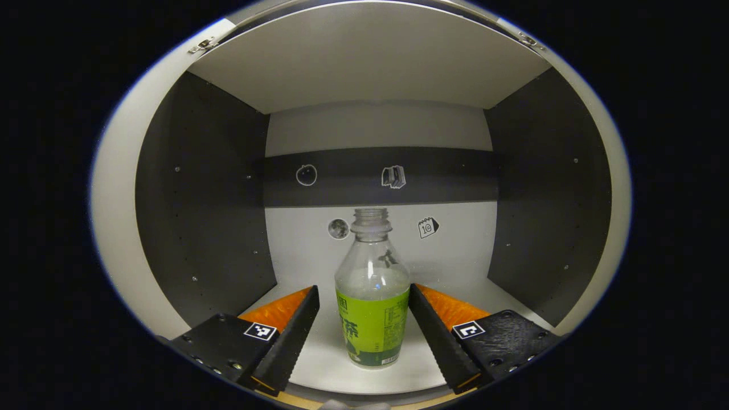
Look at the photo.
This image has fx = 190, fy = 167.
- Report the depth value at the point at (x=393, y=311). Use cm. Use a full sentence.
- From the lens, the point at (x=393, y=311) is about 11.7 centimetres away.
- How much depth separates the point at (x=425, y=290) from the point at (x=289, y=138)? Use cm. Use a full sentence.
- The difference in camera distance, the point at (x=289, y=138) minus the point at (x=425, y=290), is 16.7 centimetres.
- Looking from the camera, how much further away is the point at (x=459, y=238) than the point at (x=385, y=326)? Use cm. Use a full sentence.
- Seen from the camera, the point at (x=459, y=238) lies further off than the point at (x=385, y=326) by about 20.7 centimetres.
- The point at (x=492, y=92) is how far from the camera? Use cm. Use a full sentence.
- The camera sees the point at (x=492, y=92) at a depth of 20.0 centimetres.
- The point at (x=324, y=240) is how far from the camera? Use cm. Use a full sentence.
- The point at (x=324, y=240) appears at a camera distance of 32.6 centimetres.
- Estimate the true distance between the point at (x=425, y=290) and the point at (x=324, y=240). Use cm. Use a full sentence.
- The 3D distance between the point at (x=425, y=290) and the point at (x=324, y=240) comes to 23.0 centimetres.
